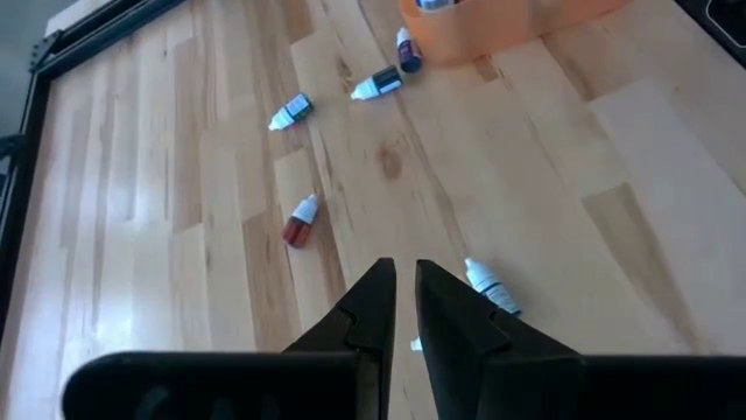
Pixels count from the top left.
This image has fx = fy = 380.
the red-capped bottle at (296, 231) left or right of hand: Left
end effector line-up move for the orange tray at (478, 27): 7.0 cm right, 9.2 cm up
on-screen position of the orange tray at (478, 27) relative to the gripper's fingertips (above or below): Above
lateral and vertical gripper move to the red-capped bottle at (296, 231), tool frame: 7.6 cm left, 6.4 cm down
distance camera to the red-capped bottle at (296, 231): 31.0 cm
